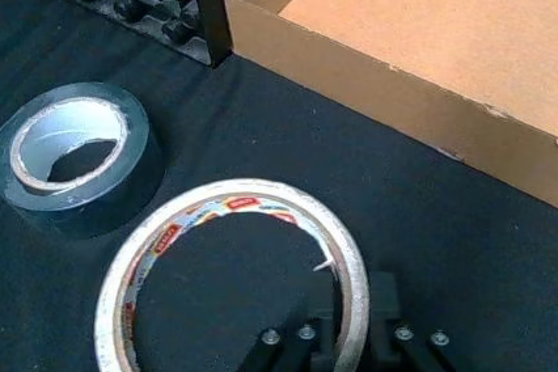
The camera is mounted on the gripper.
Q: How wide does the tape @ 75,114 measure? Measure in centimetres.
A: 5.7 centimetres
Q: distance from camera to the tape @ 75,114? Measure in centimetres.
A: Approximately 21.2 centimetres.
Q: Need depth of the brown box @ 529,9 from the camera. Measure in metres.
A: Its depth is about 0.276 metres.
